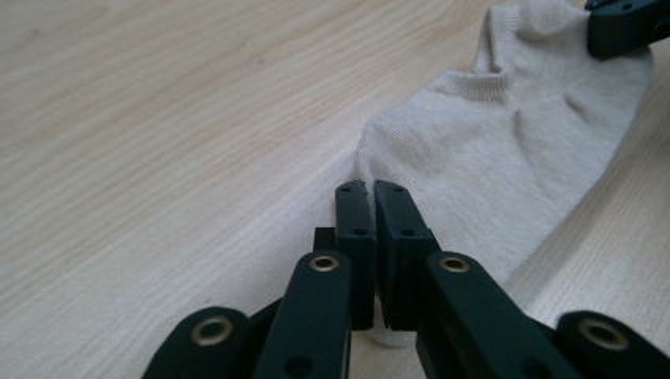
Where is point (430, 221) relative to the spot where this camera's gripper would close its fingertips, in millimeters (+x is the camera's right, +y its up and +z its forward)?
(24, -4, 6)

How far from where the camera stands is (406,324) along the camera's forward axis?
0.259 ft

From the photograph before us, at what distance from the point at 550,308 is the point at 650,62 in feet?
0.40

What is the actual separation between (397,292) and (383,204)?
2.4cm

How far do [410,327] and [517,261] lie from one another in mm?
58

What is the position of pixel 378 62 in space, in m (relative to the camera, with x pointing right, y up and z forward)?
(0.027, 0.081, 0.218)

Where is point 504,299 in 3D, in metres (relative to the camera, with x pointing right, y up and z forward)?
(0.030, -0.019, 0.060)

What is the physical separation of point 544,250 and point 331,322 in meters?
0.14

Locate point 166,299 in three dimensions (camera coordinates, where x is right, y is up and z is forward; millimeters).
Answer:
(-68, -44, 137)

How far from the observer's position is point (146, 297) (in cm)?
13.7

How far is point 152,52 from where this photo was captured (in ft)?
0.70

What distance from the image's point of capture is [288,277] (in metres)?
0.14

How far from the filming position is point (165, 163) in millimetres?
171

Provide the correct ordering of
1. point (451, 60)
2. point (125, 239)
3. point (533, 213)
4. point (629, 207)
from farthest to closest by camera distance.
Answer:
point (451, 60), point (629, 207), point (125, 239), point (533, 213)

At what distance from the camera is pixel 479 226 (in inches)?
4.71

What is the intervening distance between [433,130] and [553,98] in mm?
70

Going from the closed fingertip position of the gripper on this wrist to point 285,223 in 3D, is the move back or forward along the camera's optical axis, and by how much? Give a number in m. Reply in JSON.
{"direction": "forward", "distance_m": 0.043}

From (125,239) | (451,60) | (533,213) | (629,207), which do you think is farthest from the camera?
(451,60)

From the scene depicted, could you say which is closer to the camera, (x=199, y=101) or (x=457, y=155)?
(x=457, y=155)

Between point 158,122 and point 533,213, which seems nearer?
point 533,213

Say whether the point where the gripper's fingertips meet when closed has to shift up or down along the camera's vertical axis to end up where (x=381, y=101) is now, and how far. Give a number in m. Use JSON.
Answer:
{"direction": "up", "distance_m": 0.059}

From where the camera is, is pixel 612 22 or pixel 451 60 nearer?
pixel 612 22

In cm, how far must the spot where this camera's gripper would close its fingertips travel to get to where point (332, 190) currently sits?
5.5

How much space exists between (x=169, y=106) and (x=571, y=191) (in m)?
0.20

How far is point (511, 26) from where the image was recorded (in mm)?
161

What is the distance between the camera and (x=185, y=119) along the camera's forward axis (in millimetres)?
186

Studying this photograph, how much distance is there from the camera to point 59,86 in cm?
19.5
